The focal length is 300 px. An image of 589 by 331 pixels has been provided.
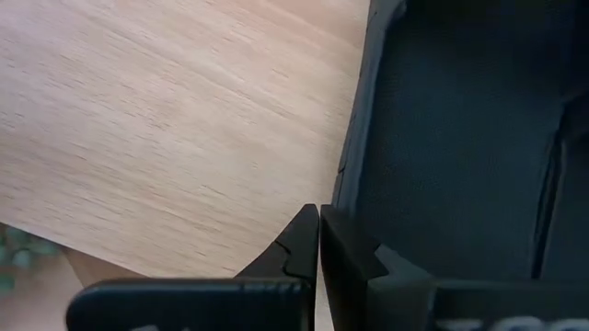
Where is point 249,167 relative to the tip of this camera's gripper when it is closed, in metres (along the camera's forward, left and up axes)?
(0.018, 0.030, 0.019)

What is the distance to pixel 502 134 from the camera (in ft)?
0.488

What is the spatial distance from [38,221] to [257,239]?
0.084 meters

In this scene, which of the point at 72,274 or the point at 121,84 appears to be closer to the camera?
the point at 121,84

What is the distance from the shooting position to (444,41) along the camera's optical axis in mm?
146

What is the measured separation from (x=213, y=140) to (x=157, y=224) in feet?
0.135

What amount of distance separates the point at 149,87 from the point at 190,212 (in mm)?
55

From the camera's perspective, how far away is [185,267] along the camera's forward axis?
0.120 m

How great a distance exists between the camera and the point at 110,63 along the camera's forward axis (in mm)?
123

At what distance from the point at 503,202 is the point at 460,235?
0.096 ft

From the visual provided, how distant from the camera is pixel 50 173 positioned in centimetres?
11.5

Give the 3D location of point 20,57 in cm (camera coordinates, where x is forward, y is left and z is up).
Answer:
(11.8, 11.0, 4.4)

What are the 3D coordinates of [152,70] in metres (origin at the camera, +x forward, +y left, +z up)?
(0.126, 0.061, 0.042)

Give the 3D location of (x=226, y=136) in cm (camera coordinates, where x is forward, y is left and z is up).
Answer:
(12.8, 3.0, 1.4)

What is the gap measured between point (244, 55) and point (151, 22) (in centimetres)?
4.2

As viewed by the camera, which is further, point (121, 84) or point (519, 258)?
point (519, 258)

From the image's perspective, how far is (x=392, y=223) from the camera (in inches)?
5.41

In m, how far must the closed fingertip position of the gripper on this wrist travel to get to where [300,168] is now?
0.030

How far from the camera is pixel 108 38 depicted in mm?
124

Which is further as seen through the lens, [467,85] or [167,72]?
[467,85]

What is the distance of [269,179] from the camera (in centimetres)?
12.9

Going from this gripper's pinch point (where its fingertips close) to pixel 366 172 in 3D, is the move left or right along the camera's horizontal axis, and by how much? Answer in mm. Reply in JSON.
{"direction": "right", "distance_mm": 22}

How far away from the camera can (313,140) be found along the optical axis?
13.3cm

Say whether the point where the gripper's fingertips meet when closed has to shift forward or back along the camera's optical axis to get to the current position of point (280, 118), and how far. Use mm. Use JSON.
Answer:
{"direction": "forward", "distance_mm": 22}

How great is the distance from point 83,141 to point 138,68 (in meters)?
0.037
